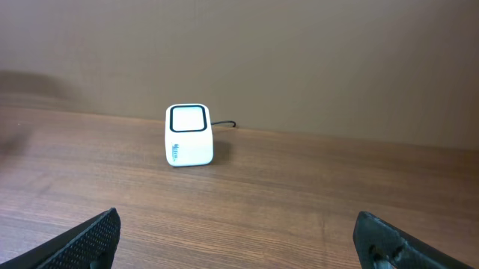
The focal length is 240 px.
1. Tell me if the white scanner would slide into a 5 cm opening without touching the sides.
No.
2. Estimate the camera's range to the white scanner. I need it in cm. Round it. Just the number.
46
